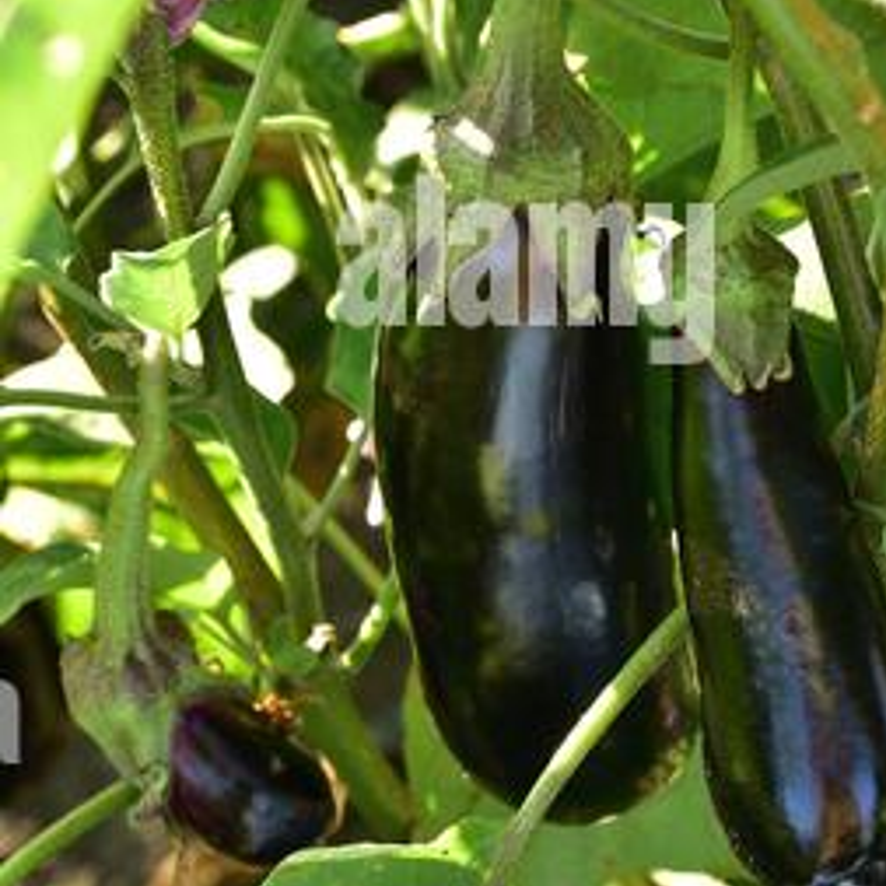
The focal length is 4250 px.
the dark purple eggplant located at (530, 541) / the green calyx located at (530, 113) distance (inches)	4.5
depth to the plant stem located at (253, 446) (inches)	48.3
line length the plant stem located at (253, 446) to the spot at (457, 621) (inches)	4.3
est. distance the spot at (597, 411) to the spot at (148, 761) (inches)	7.7
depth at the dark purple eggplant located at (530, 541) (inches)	44.3
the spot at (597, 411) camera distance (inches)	43.9
